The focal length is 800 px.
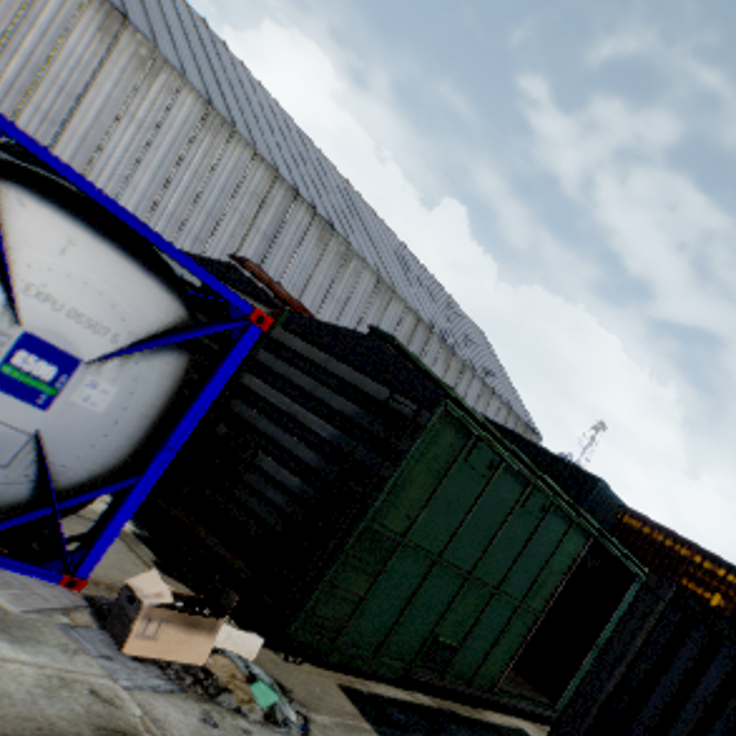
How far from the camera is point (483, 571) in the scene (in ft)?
36.2

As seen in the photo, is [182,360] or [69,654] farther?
[182,360]

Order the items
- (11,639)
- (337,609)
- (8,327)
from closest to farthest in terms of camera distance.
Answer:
(11,639) → (8,327) → (337,609)

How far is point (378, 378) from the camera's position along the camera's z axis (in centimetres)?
1007

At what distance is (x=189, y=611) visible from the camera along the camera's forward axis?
22.6ft

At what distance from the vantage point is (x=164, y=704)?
20.7 ft

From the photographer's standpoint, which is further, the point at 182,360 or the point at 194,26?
the point at 194,26

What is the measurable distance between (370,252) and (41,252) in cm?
4208

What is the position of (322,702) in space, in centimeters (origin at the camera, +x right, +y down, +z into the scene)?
(-46, 359, 844)

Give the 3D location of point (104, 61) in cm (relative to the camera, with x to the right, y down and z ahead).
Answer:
(-940, -1116, 3452)

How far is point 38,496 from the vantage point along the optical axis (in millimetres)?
7340

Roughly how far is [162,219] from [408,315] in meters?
16.5

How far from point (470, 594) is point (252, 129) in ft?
114

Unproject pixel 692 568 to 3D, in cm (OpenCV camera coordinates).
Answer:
(1047, 651, 2401)

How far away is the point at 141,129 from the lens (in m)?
36.0

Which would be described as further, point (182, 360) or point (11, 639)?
point (182, 360)

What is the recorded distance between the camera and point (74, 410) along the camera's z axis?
713 centimetres

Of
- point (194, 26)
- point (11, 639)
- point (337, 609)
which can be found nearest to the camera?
point (11, 639)

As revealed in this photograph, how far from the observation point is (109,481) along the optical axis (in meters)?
7.77

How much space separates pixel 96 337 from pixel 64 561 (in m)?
2.07

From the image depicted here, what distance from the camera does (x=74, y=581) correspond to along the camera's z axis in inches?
300

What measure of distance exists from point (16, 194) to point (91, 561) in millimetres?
3170

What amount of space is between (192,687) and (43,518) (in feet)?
6.42
